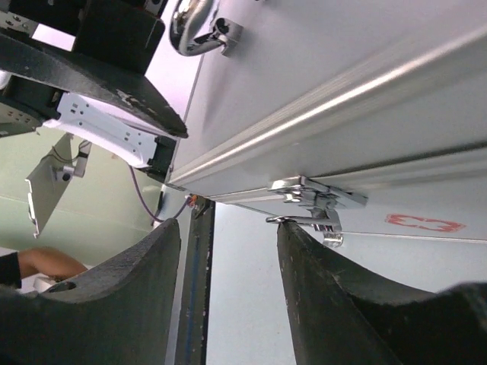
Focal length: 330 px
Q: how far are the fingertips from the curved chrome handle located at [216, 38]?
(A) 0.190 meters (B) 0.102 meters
(B)
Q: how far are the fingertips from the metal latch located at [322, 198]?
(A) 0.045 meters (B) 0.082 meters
(A)
